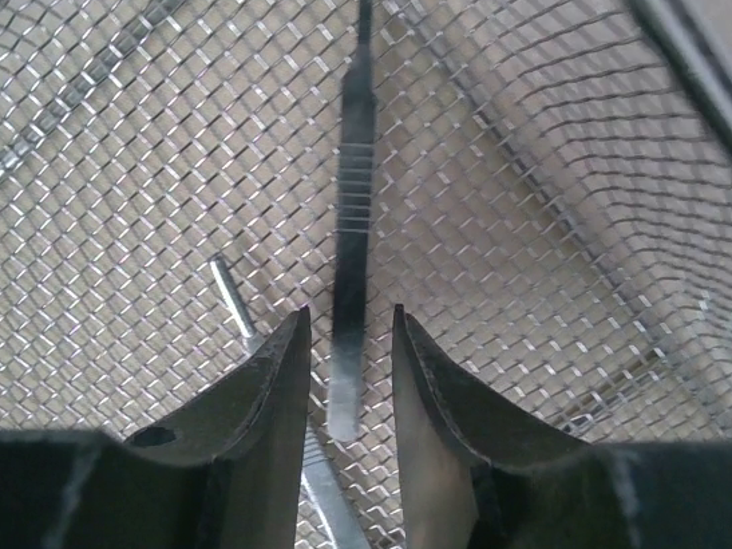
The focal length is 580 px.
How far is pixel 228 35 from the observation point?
140mm

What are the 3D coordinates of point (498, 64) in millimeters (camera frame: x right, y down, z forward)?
(33, -52, 142)

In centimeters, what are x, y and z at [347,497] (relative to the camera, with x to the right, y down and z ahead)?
(-0.6, 6.7, 17.7)

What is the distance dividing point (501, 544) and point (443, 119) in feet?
0.367

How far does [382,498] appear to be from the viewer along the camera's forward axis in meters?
0.177

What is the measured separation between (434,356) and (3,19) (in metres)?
0.131

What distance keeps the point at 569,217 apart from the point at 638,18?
80mm

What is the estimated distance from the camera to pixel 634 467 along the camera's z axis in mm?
33

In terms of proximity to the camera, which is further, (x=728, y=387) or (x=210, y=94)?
(x=728, y=387)

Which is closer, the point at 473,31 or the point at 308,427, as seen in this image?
the point at 473,31

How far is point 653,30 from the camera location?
0.077m

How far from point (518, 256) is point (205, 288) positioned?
8.5 cm

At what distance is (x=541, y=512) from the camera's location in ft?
0.143

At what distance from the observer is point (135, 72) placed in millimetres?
141

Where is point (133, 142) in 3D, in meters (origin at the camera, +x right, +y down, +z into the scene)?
(-0.060, -0.034, 0.147)

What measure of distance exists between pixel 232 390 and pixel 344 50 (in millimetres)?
90

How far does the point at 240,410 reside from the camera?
8.4cm

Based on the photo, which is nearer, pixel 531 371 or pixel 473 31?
pixel 473 31

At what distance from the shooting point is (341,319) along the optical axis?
0.160 meters

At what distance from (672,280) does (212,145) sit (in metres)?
0.129

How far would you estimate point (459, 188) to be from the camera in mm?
151
